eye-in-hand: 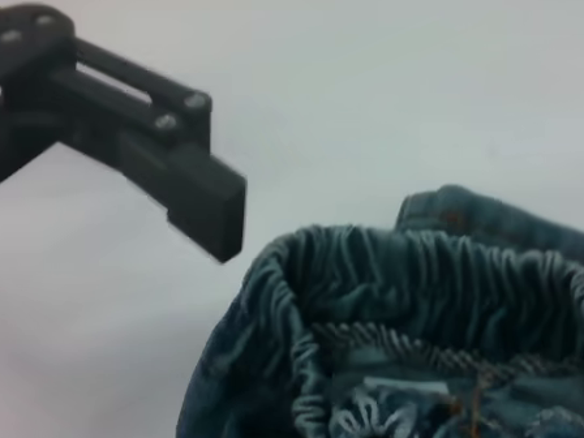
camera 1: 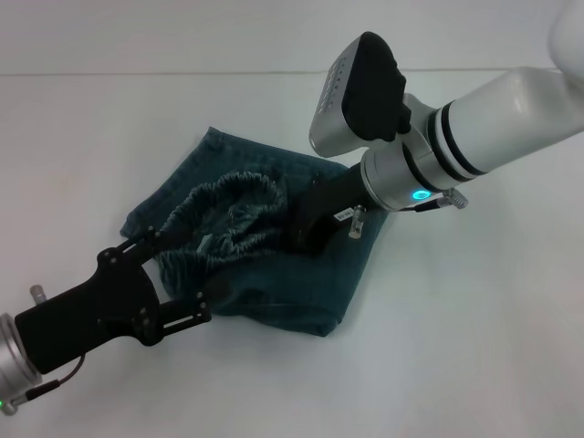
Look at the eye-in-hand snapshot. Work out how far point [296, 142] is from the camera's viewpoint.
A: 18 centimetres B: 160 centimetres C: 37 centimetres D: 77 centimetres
C
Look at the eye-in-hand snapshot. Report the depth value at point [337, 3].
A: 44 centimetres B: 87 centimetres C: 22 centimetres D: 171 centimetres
A
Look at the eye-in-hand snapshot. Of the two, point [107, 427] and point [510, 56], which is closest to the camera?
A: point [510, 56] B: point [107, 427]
B
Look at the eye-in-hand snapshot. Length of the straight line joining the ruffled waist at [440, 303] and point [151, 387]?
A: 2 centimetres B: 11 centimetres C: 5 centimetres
B
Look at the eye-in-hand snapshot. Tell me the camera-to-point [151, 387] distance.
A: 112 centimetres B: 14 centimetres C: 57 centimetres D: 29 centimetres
D
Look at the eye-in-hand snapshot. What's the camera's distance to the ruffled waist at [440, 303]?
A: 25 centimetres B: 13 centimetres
A
